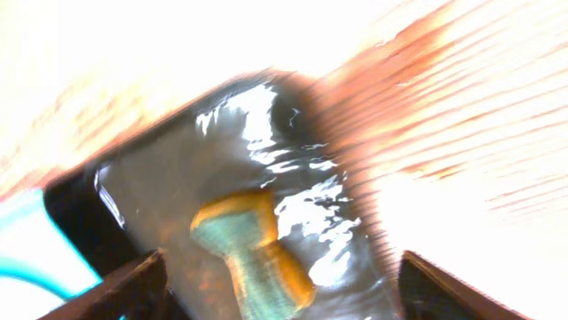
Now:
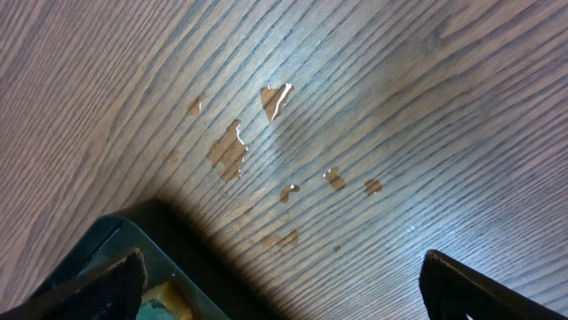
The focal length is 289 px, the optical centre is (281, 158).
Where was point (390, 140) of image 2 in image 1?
out of view
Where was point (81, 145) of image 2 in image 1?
out of view
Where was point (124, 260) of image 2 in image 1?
on the gripper
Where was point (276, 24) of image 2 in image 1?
out of view
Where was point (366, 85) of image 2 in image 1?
out of view
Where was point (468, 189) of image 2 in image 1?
out of view
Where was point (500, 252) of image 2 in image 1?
out of view
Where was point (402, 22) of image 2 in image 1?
out of view
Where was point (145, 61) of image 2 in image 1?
out of view
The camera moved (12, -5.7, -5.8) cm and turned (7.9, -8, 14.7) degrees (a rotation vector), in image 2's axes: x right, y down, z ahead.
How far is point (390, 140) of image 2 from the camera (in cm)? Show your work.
Match in image 1: out of view, so can't triangulate
Estimated depth ~ 18.5 cm
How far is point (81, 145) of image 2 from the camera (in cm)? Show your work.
Match in image 1: out of view, so can't triangulate
Estimated depth ~ 23.5 cm
